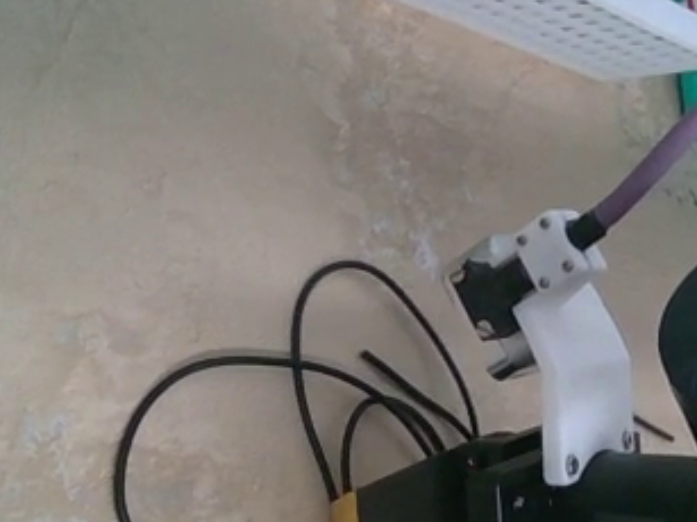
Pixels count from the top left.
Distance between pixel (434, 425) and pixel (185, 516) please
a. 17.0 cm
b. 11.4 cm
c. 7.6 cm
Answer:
b.
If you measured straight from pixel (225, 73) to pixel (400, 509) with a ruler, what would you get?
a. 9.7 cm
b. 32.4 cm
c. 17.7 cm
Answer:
c.
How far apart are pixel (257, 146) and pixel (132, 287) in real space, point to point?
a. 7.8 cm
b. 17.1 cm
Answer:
a.
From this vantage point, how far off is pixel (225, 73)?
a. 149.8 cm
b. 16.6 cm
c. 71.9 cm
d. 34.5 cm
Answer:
d.
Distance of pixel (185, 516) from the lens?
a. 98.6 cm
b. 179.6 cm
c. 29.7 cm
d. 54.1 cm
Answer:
c.
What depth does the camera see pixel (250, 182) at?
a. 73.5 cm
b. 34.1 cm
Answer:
b.
